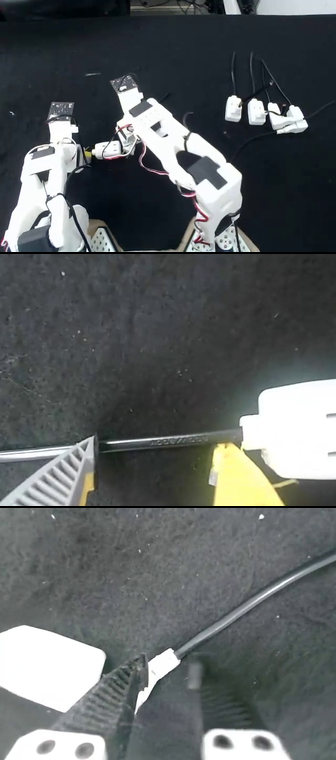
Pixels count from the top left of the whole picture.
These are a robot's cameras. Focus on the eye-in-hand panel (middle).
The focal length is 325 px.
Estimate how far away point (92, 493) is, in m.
0.127
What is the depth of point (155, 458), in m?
0.123
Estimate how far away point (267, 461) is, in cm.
11.0
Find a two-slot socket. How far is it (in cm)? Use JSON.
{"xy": [310, 428], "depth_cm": 9.8}
